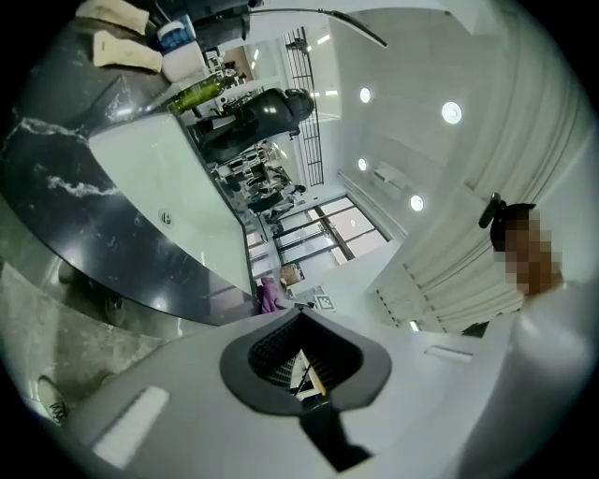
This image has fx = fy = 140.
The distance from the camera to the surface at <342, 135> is 5.092m.
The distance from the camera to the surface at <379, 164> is 4.455m.
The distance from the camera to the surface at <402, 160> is 3.469m.
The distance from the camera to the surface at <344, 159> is 6.020m.
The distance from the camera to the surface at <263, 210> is 3.725m.
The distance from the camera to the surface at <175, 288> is 0.125m.
